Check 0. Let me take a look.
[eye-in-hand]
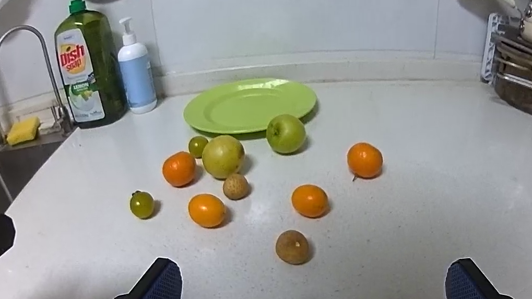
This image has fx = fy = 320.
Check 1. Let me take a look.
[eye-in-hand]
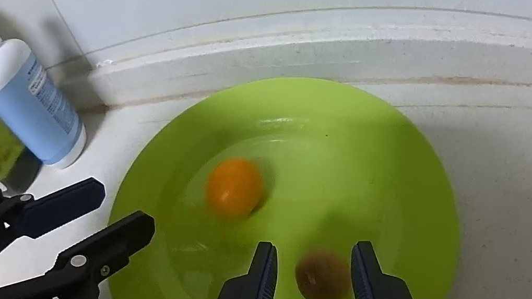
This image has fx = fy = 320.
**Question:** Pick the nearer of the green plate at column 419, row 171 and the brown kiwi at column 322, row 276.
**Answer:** the brown kiwi

